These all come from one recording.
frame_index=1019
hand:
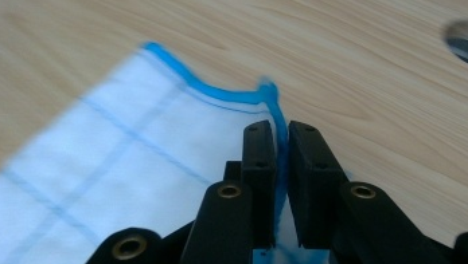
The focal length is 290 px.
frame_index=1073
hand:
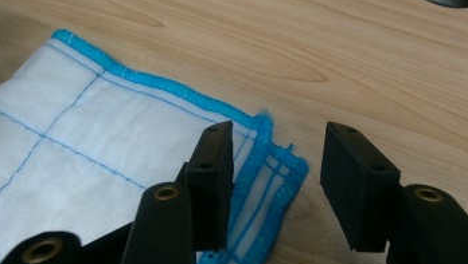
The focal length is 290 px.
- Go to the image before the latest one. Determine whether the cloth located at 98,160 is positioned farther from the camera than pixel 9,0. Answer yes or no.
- no
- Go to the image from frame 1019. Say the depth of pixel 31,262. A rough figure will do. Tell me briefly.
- Roughly 0.13 m from the viewpoint.
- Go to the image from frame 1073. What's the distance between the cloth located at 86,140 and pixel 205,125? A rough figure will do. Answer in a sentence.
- My estimate is 0.05 m.
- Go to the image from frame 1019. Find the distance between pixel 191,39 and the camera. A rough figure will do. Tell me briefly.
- 0.19 m.
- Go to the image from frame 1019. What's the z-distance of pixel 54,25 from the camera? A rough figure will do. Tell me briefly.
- Approximately 0.20 m.
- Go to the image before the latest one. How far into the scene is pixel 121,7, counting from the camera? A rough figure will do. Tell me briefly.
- Somewhere near 0.21 m.
